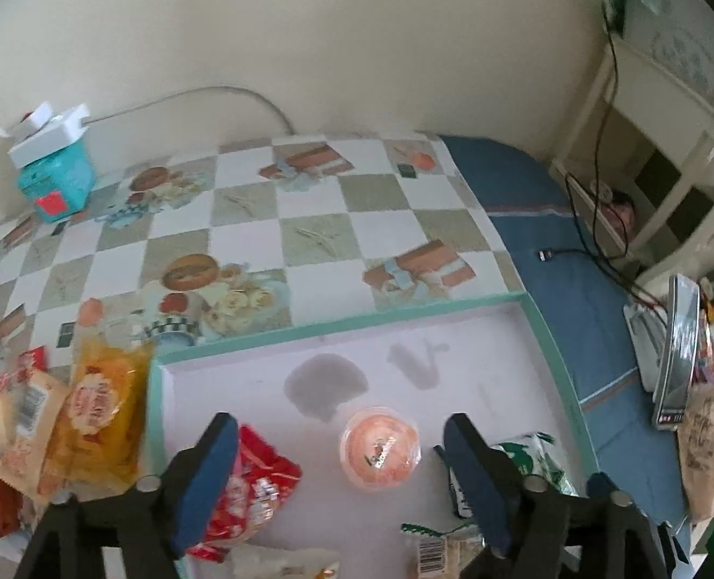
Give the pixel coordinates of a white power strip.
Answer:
(47, 138)

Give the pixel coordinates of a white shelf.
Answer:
(663, 140)

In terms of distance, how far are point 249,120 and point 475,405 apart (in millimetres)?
390

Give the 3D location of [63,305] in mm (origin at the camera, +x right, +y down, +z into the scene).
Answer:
(-276, 4, 219)

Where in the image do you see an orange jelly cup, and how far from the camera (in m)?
(379,448), 0.156 m

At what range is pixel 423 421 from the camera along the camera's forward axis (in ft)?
0.680

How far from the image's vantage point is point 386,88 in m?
0.365

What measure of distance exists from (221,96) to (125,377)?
1.052 ft

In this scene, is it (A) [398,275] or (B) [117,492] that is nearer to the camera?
(B) [117,492]

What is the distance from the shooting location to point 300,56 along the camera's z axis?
11.97 inches

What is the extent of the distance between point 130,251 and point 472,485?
1.063ft

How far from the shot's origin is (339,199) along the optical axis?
321mm

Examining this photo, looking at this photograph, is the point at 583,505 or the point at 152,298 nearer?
the point at 583,505

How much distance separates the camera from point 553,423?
0.214 m

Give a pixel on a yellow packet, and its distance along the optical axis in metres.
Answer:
(99, 414), 0.144 metres

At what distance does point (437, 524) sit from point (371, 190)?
30.5 cm

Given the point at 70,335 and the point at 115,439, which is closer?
the point at 115,439

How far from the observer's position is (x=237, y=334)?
0.228 metres

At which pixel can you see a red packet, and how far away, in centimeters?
(255, 494), 13.5 centimeters

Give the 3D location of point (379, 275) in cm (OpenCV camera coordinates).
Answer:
(1.8, -1.1, 27.2)

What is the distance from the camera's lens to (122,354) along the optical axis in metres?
0.176

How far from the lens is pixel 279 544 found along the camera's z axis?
150mm
